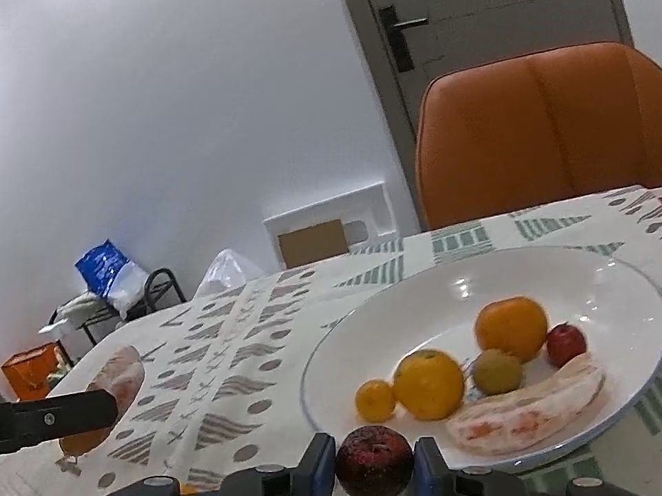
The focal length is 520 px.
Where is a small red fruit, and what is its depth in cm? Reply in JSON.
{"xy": [565, 344], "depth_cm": 27.2}
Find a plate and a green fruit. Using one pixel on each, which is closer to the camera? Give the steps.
Plate: at (343, 344), depth ≈ 33.0 cm
Green fruit: at (497, 371), depth ≈ 26.6 cm
Compare the depths: 26.6 < 33.0
Answer: green fruit
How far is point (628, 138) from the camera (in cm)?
69.0
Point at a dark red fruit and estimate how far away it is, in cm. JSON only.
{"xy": [373, 463], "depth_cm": 12.3}
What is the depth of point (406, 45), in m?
1.499
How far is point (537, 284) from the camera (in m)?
0.329
